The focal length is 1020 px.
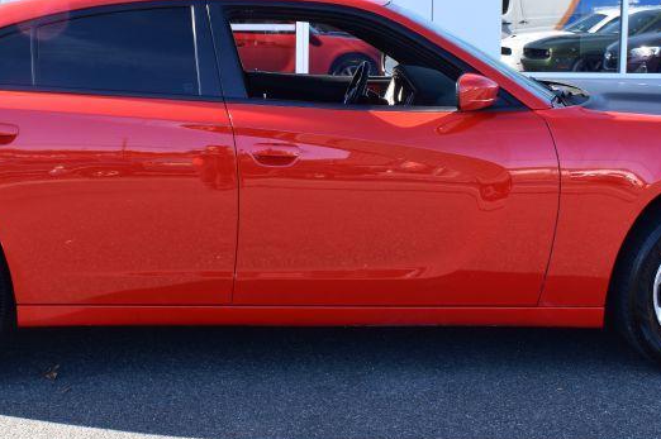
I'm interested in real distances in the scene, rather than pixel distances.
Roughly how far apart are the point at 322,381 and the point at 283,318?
0.32 metres

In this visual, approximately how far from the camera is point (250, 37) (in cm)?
566

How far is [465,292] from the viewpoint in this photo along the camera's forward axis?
4200 mm

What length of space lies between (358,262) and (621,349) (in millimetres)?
1416

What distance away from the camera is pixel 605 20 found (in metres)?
11.6

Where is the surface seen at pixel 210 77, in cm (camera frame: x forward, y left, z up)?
(411, 49, 58)

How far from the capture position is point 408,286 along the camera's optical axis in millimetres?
4157

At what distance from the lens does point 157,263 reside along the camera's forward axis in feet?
13.3

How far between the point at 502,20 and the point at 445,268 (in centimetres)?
762

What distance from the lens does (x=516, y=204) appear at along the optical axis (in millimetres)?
4123

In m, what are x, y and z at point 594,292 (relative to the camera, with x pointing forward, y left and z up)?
(4.28, -1.07, -0.29)

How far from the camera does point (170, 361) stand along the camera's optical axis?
4518 mm

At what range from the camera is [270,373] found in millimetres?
4377

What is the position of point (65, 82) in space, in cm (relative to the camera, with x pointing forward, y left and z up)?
(407, 108, 55)

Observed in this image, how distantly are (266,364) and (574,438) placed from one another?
1346mm

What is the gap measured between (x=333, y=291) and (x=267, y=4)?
48.4 inches

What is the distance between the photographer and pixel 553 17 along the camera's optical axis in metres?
11.4

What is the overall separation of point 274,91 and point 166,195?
1.26 metres
